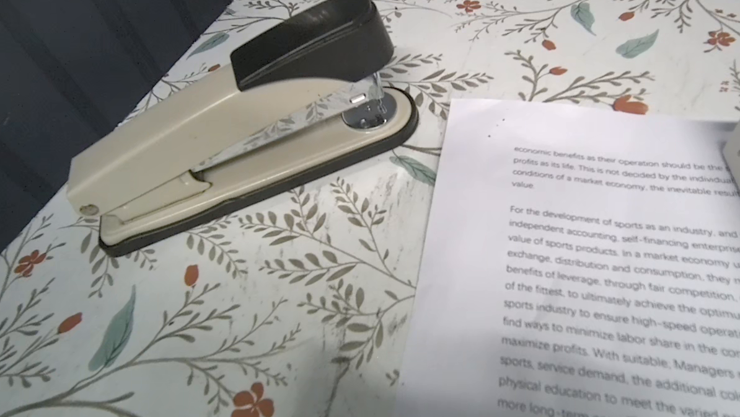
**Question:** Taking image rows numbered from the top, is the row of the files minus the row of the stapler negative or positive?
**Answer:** Positive.

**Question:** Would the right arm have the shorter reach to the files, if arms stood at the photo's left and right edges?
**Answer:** Yes.

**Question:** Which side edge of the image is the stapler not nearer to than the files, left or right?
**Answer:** Right.

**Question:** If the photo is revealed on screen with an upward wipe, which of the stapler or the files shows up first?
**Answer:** The files.

